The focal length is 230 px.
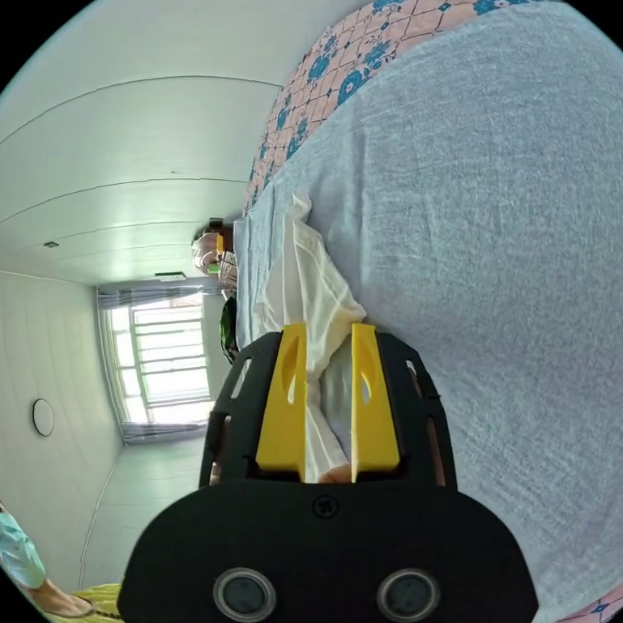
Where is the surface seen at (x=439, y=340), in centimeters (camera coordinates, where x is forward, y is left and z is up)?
(13.4, -8.4, -1.8)

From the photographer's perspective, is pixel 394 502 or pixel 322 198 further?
pixel 322 198

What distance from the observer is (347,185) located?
0.222 meters

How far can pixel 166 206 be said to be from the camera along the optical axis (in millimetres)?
1153

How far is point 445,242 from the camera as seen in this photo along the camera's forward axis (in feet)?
0.414

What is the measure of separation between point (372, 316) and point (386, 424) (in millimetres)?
139

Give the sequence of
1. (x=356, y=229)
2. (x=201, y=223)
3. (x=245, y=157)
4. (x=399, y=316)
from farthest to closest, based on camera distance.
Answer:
(x=201, y=223), (x=245, y=157), (x=356, y=229), (x=399, y=316)

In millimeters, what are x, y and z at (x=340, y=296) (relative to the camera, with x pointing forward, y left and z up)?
(216, -28, 14)

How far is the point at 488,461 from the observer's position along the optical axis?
9.1cm

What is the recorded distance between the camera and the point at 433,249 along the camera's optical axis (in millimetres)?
135

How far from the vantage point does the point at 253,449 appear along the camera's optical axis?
0.198ft

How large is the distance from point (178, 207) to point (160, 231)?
0.351m

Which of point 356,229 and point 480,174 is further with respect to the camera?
point 356,229

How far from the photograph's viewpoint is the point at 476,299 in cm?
10.9

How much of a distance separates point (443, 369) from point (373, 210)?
0.473ft

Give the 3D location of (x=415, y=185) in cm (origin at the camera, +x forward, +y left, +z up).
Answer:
(14.3, -7.3, 9.4)

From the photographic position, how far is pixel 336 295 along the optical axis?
224 mm

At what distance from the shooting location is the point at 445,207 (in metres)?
0.123

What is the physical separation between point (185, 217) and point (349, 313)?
1.582m

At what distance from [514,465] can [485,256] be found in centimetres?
12.0

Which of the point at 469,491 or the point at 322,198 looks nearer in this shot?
the point at 469,491

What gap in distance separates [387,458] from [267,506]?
3.7cm

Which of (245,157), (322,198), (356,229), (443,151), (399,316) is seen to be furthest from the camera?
(245,157)
